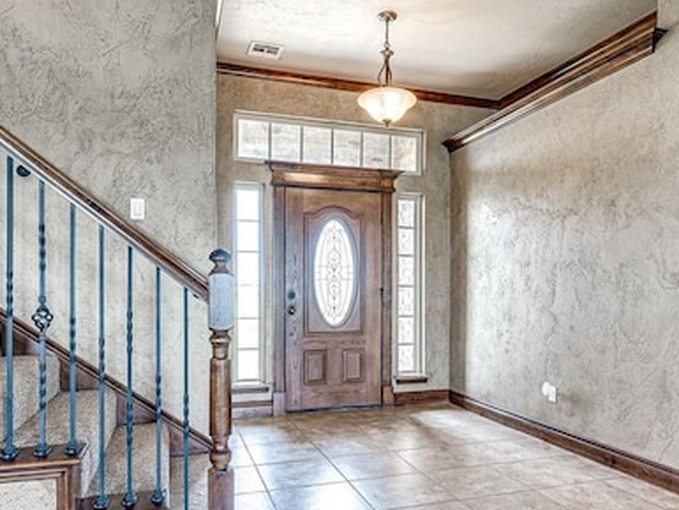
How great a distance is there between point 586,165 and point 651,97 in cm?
64

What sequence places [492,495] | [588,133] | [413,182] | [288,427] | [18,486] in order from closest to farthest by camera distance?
[18,486]
[492,495]
[588,133]
[288,427]
[413,182]

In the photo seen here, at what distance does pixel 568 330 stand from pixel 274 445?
2349mm

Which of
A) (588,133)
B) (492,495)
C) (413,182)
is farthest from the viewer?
(413,182)

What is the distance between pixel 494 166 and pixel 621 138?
1580 mm

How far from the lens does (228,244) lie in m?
5.19

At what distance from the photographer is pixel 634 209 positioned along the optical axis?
137 inches

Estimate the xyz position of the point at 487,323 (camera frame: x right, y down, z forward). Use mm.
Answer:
(1380, 646, 5154)

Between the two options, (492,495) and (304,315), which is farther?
(304,315)

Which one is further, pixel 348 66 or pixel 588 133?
pixel 348 66

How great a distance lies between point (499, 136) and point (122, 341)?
3534 millimetres

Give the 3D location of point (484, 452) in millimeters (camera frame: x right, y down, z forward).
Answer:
(1047, 1429, 3931)

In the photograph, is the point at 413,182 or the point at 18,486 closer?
the point at 18,486

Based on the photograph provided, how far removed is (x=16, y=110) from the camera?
327 cm

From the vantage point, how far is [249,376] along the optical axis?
5.22 m

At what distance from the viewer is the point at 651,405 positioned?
3262mm

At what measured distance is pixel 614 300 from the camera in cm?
360

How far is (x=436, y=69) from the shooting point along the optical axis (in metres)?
5.35

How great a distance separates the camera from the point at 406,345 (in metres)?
5.78

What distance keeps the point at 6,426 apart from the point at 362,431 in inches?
121

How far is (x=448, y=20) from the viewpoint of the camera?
14.4 ft

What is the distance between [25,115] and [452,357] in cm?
422

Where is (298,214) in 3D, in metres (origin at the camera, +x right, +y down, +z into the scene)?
(-0.37, -0.36, 5.41)
